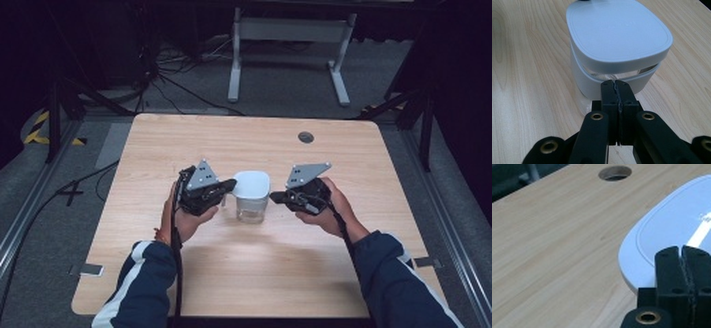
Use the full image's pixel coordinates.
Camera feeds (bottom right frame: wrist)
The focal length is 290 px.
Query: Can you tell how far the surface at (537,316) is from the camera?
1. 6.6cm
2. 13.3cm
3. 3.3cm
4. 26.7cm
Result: 4.
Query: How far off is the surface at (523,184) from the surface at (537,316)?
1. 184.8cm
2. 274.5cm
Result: 1.
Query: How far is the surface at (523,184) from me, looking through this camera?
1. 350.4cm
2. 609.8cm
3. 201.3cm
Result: 3.
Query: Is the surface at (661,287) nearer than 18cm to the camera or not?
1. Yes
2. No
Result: 1.
